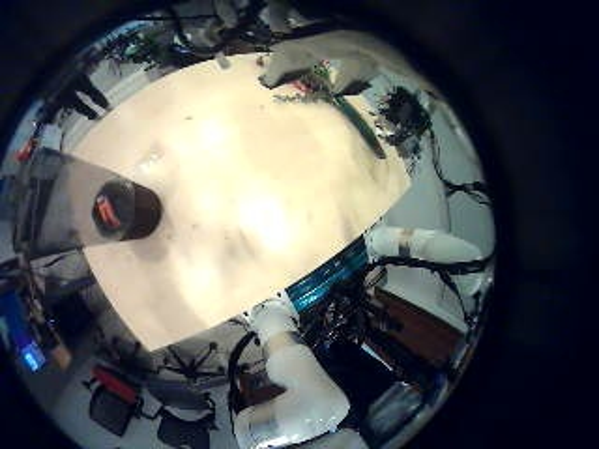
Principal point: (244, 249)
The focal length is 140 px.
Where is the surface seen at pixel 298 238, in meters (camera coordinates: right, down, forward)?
(0.127, -0.024, 0.312)

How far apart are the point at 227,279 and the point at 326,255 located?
0.836 feet

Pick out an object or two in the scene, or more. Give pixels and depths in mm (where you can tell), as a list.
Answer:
- vase (124, 206): 165 mm
- bouquet (324, 75)

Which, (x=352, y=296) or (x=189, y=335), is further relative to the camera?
(x=352, y=296)

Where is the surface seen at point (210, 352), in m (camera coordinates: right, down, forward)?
(-0.341, 1.061, 1.199)

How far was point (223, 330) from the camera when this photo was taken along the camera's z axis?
121.2cm

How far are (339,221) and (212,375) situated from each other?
66.81 inches

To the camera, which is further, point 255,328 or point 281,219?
point 255,328

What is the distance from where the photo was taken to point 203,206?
0.283 metres

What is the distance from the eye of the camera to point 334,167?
0.294 metres

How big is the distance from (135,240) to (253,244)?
0.278m

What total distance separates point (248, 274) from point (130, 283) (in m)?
0.303

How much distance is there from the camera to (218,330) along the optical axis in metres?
1.207

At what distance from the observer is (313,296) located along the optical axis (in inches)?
15.87

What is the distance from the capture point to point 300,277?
0.327 metres

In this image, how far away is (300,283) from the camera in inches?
15.26

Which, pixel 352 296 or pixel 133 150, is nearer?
pixel 133 150

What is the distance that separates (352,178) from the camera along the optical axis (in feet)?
0.995
